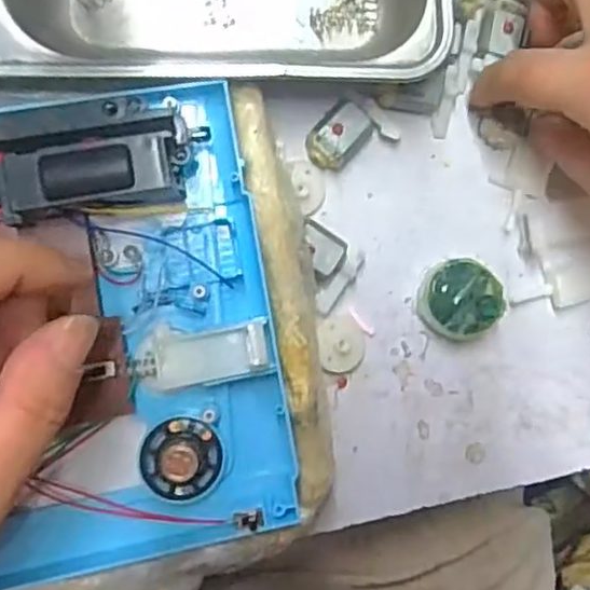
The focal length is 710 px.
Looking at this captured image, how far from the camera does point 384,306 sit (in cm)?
30.8

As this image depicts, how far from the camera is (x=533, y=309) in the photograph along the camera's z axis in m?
0.310

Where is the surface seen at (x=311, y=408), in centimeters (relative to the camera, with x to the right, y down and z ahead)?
(0.6, 4.1, 26.5)

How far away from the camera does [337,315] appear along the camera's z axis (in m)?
0.303

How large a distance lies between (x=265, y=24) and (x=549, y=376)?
198 mm

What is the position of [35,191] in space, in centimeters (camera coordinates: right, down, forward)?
(-8.2, -3.3, 23.1)

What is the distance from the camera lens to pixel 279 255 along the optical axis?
264 mm

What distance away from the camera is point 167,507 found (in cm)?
26.8

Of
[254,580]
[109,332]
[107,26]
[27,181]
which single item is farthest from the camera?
[254,580]

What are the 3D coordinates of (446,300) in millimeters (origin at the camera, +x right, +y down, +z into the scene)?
(63, 2, 291)

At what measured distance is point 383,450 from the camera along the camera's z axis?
309mm

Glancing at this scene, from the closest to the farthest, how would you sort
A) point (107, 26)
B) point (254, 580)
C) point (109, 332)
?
point (109, 332) < point (107, 26) < point (254, 580)

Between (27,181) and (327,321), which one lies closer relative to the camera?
(27,181)

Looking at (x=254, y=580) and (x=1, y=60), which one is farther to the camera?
(x=254, y=580)

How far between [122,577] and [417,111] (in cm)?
21.0

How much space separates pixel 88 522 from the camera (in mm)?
273

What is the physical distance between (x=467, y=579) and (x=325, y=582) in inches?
2.88

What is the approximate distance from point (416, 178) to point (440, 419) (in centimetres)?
10.5

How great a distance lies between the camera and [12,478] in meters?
0.202

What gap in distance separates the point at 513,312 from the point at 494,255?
0.027m

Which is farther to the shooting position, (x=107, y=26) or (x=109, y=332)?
(x=107, y=26)

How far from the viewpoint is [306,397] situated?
10.41 inches

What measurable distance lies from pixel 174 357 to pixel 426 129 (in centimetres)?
14.5
